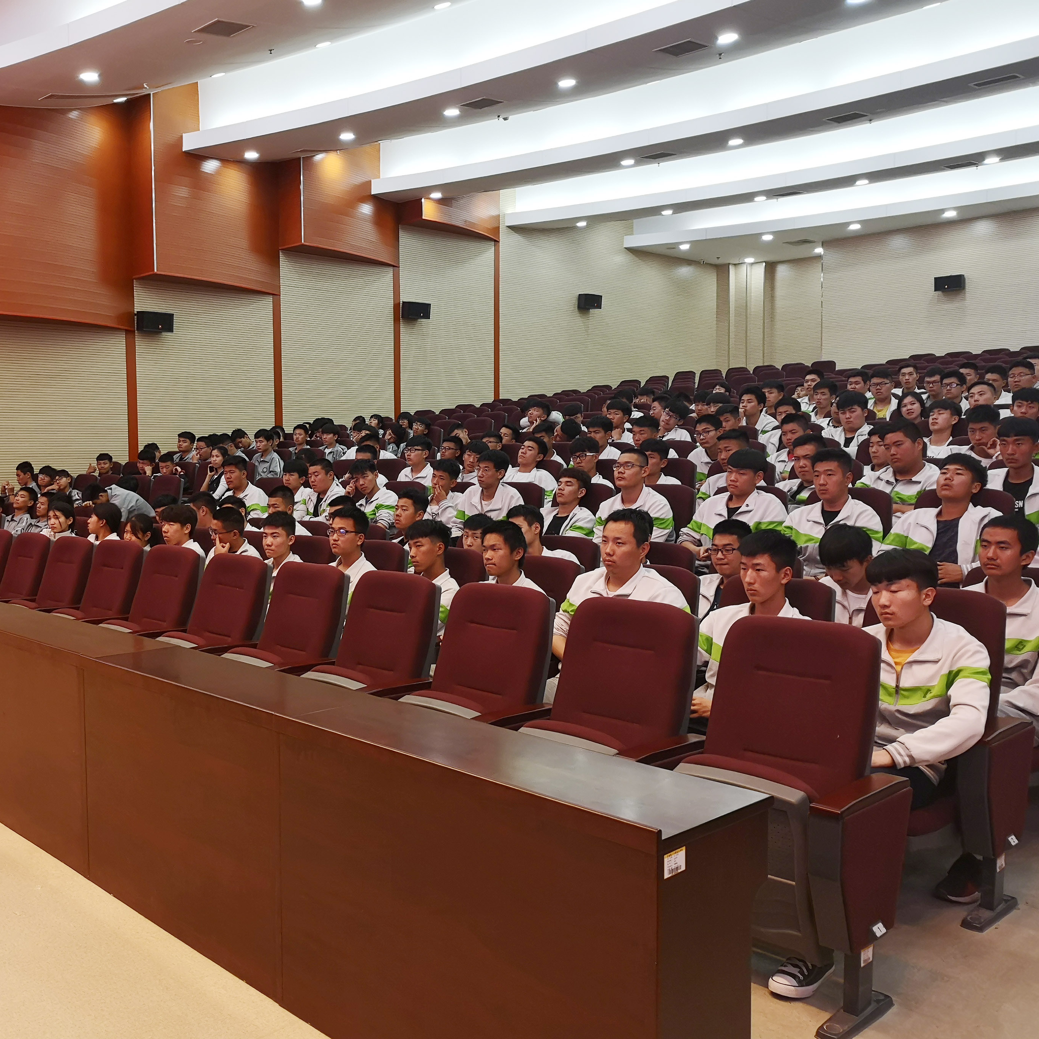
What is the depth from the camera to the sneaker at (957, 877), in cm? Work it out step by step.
Edge pixels: (965, 852), (965, 904)
Real size across the view ≈ 17.6 cm
Size in pixels = 904 - 852 = 52 px
Focal length ≈ 1080 px
Depth = focal length × real size / size in pixels = 1080 × 17.6 / 52 = 365.5 cm
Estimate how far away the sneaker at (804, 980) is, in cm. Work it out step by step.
Edge pixels: (770, 976), (826, 976)
Real size across the view ≈ 15.9 cm
Size in pixels = 826 - 770 = 56 px
Depth = focal length × real size / size in pixels = 1080 × 15.9 / 56 = 306.6 cm
